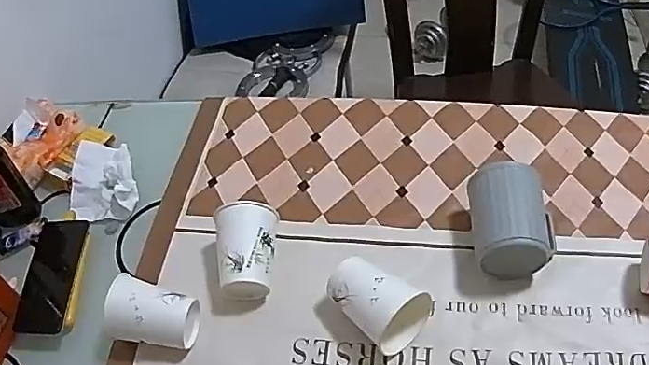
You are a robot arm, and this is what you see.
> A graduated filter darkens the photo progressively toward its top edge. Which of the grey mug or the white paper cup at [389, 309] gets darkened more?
the grey mug
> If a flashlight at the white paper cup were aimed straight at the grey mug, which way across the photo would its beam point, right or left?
right
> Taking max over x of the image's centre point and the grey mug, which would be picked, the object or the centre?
the object
